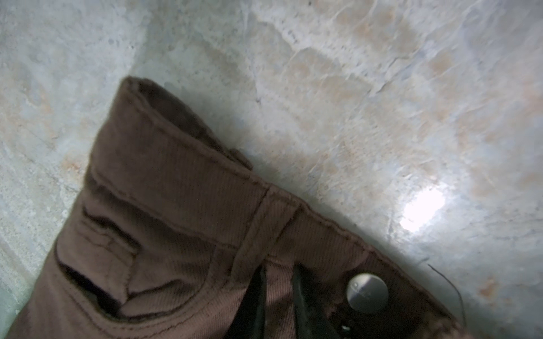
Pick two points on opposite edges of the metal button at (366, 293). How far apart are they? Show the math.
Physical span ≈ 1.8 cm
Endpoints: (346, 293), (388, 293)
Span in the image = 388 − 346 = 42 px
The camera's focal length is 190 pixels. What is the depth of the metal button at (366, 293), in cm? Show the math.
Depth = focal length × physical span / span in the image = 190 × 1.8 / 42 = 8.1 cm
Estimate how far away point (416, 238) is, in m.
0.084
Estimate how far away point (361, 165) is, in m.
0.083
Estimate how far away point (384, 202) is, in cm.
8.4
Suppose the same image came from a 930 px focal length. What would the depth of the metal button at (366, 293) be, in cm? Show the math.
Depth = focal length × physical span / span in the image = 930 × 1.8 / 42 = 39.9 cm
